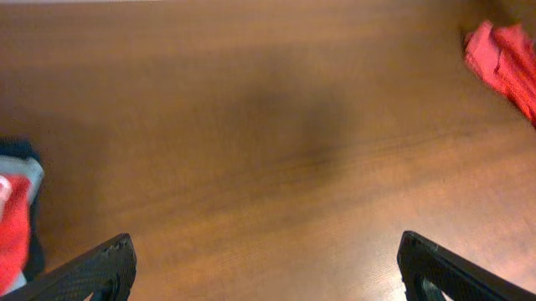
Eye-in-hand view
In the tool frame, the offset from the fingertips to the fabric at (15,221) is 23.1 cm to the left, 9.4 cm down and 12.1 cm forward.
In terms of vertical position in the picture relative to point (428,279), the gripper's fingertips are further up.
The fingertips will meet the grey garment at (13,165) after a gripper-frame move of 26.3 cm to the left, 6.4 cm down and 17.1 cm forward.
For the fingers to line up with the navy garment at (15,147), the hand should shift 29.4 cm to the left.
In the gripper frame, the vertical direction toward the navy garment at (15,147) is down.
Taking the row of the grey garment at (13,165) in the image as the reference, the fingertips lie below it.
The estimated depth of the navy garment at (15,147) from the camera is 31.3 cm.
